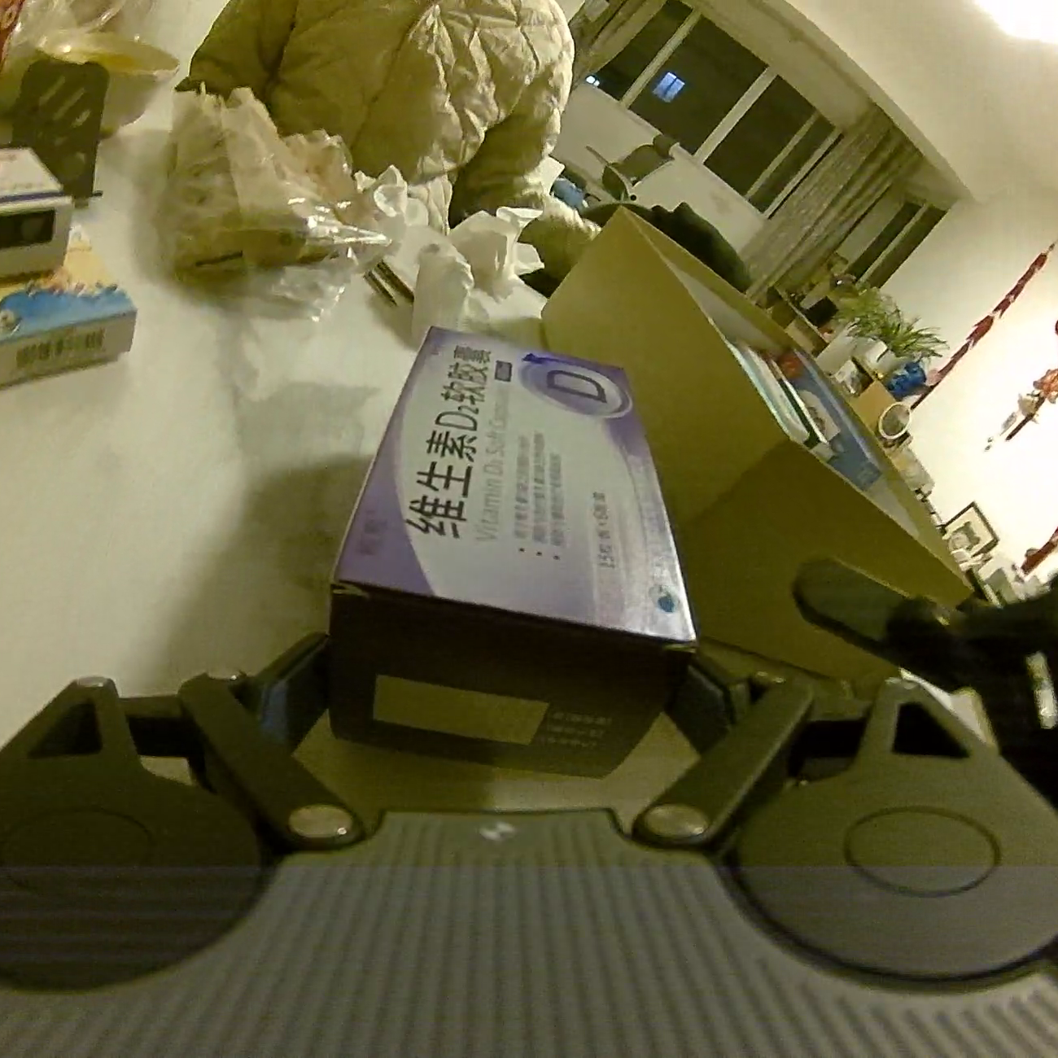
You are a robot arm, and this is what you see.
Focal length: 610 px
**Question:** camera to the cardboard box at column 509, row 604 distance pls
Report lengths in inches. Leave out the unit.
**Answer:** 4.6

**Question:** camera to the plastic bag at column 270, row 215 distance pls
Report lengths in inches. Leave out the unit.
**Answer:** 10.2

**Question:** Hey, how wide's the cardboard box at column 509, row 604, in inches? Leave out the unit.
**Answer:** 2.9

